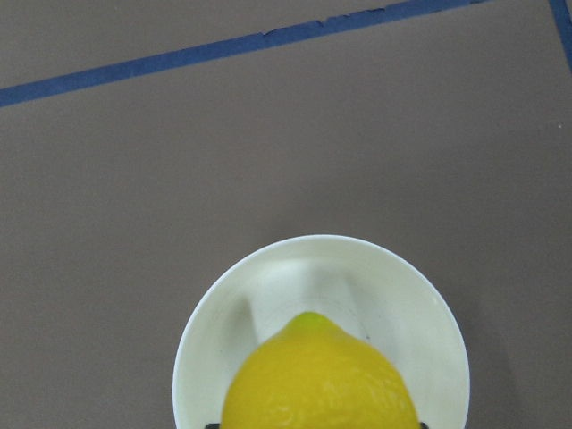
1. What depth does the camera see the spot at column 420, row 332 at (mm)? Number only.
200
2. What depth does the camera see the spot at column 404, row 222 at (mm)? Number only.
223
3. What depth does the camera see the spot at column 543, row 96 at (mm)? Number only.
230
